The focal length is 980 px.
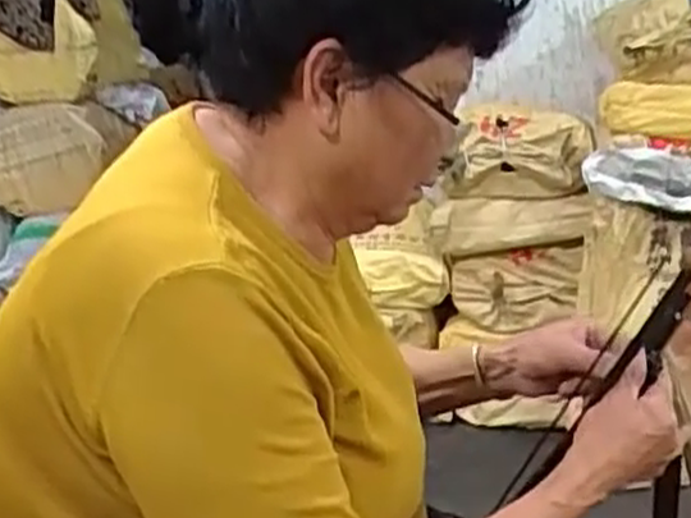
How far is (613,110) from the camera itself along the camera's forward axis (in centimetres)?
221.8

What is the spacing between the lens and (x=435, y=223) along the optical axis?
228.9 cm

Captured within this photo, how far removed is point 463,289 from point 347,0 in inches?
63.90

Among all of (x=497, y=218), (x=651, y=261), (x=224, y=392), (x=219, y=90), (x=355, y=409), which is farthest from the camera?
(x=497, y=218)

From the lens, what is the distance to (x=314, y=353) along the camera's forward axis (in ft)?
2.21

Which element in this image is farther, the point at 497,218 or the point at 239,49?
the point at 497,218

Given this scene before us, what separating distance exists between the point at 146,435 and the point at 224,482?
6.1 cm

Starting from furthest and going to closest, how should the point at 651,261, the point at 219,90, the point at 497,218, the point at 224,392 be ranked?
the point at 497,218, the point at 651,261, the point at 219,90, the point at 224,392

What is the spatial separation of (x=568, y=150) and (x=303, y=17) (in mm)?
1500

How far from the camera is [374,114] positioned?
690 mm

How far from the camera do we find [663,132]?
7.008 ft

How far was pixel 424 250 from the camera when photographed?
2.31m

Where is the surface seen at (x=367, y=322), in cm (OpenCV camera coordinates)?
(1.9, 5.4, 82.5)

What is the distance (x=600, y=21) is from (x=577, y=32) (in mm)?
93

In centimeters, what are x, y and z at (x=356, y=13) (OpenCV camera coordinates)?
(0.9, -18.7, 75.4)

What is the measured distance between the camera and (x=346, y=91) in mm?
689

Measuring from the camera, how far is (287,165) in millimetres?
731

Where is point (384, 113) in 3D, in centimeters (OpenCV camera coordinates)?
(2.7, -10.1, 68.4)

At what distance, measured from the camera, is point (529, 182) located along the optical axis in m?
2.25

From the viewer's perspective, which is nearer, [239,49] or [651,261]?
[239,49]

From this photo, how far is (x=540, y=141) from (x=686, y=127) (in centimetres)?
31.9

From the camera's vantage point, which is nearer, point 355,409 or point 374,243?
point 355,409

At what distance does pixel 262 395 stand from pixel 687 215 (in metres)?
1.58
